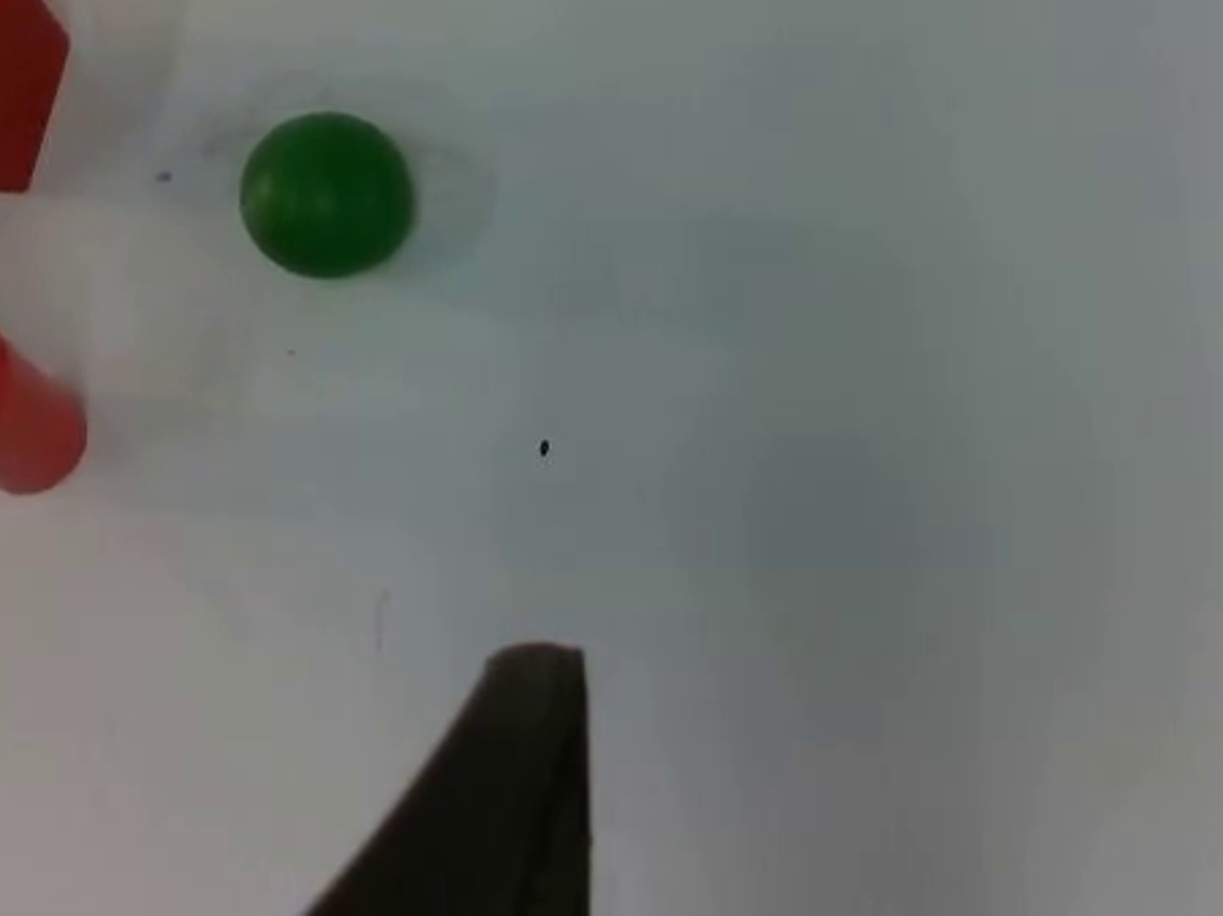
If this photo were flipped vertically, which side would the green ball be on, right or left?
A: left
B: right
A
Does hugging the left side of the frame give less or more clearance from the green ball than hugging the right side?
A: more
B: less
B
